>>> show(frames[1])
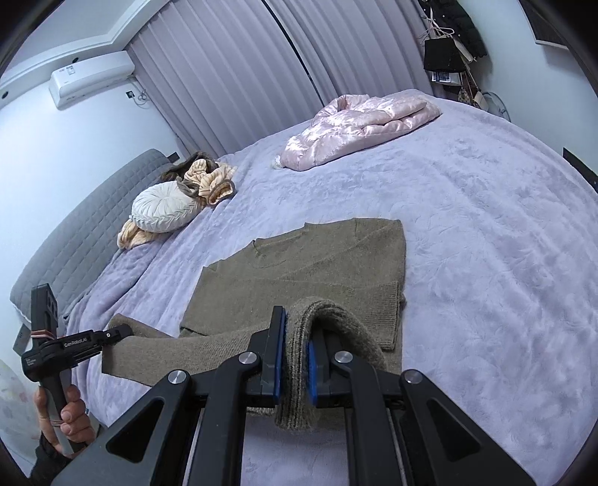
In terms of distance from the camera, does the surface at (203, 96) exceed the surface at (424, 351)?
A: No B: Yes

B: Yes

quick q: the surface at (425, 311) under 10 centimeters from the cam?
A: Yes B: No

B: No

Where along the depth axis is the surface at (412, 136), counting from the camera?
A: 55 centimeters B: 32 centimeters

A: 55 centimeters

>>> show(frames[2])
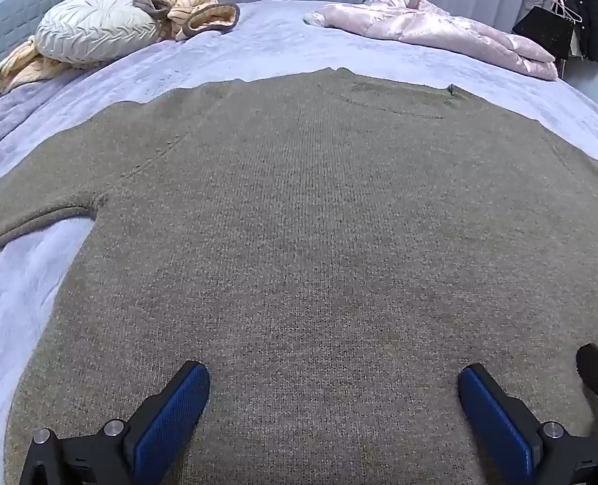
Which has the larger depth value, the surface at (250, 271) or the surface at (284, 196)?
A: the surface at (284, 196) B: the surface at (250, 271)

A: the surface at (284, 196)

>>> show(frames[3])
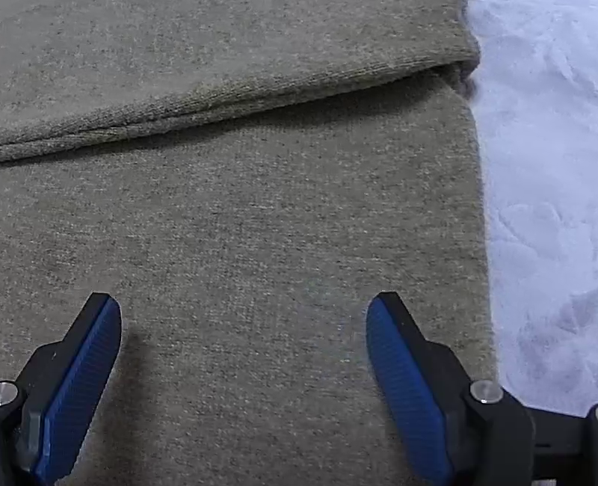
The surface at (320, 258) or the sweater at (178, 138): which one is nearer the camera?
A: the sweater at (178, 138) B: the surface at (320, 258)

B: the surface at (320, 258)

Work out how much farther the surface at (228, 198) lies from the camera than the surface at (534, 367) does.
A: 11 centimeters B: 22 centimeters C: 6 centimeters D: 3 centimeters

D: 3 centimeters

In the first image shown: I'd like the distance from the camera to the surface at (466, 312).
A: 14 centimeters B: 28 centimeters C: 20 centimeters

C: 20 centimeters

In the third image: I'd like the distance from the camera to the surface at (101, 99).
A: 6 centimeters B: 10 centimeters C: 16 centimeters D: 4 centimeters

C: 16 centimeters

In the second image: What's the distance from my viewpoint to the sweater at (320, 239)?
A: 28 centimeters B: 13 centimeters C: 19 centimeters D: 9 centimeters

B: 13 centimeters

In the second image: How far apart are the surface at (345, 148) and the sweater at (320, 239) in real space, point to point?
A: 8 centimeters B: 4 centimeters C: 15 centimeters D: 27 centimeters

A: 8 centimeters

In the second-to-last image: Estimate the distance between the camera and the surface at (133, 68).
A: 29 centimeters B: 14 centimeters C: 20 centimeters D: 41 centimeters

D: 41 centimeters

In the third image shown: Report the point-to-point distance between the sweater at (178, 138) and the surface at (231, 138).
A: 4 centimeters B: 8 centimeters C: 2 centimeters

C: 2 centimeters

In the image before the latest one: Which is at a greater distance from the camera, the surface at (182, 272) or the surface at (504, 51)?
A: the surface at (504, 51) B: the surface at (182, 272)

A: the surface at (504, 51)

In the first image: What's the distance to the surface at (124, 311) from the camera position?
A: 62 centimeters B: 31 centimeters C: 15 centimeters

A: 62 centimeters

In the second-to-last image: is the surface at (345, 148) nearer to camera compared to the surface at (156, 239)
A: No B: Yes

A: No

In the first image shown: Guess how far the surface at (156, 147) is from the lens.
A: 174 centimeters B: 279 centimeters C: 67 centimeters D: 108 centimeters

A: 174 centimeters

